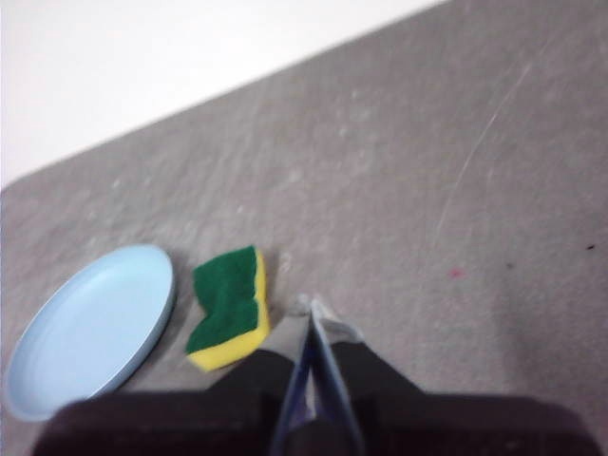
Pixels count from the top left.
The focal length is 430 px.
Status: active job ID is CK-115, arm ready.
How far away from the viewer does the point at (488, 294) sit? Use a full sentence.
The depth of the point at (488, 294) is 11.9 inches.
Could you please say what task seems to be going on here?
The gripper seems to be handling or reaching for something on the table near a plate and a sponge, though the exact goal isn't clear.
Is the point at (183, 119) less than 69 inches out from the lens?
yep
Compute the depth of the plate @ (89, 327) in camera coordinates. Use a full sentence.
In camera coordinates, the plate @ (89, 327) has a depth of 18.3 inches.
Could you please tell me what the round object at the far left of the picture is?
A light blue plate
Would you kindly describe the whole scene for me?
A worn grey-brown tabletop fills most of the view, with a pale background beyond its edge at the upper left. A light blue plate and a green and yellow sponge sit on the left side. Dark gripper parts reach in from the bottom, with something whitish visible around the tip.
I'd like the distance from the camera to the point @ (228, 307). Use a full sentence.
The z-distance from the camera to the point @ (228, 307) is 13.8 inches.
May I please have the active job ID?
CK-115
